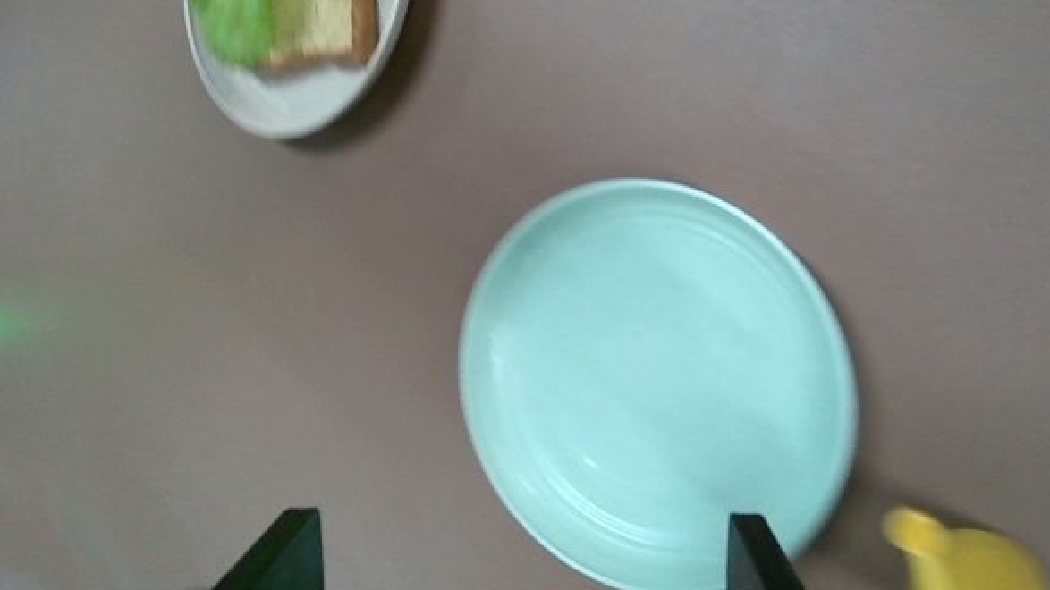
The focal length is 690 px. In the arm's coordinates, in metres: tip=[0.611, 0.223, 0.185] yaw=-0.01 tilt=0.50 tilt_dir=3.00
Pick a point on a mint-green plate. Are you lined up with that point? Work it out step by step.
Mint-green plate: pixel (657, 381)
Going straight down, the gripper lands at: (734, 383)
Offset right in the picture ≈ -0.039 m
Offset up in the picture ≈ -0.002 m
Picture right, in the arm's axes = (cos(yaw), sin(yaw)) = (cos(-0.01), sin(-0.01)) = (1.000, -0.010)
Picture up, in the arm's axes = (-sin(yaw), cos(yaw)) = (0.010, 1.000)
Move = offset right * picture right + offset up * picture up = -0.039 * (1.000, -0.010) + (-0.002) * (0.010, 1.000) = (-0.039, -0.002) m
Goal = tip + move = (0.611, 0.223) + (-0.039, -0.002) = (0.572, 0.221) m
Distance to move = sqrt((-0.039)^2 + (-0.002)^2) = 0.039 m
Lined up (within 0.02 m)? 0.039 >= 0.02, so no
